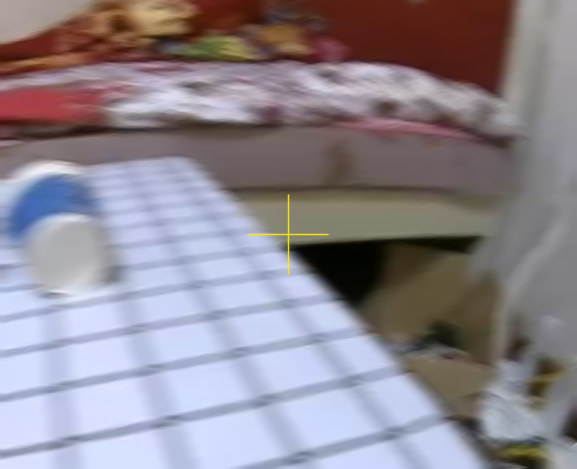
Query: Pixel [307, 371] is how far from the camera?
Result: 24.4 cm
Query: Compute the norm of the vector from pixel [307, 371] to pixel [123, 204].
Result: 28.1 cm
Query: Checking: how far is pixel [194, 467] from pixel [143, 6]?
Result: 151.0 cm
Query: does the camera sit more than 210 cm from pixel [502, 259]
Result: nope
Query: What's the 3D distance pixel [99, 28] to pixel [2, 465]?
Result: 153.2 cm
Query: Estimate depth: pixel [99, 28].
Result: 141.9 cm
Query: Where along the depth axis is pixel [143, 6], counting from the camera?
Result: 139.7 cm
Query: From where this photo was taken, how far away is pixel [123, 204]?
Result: 45.2 cm
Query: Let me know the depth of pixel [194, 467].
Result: 17.8 cm
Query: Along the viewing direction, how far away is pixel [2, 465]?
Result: 16.6 cm
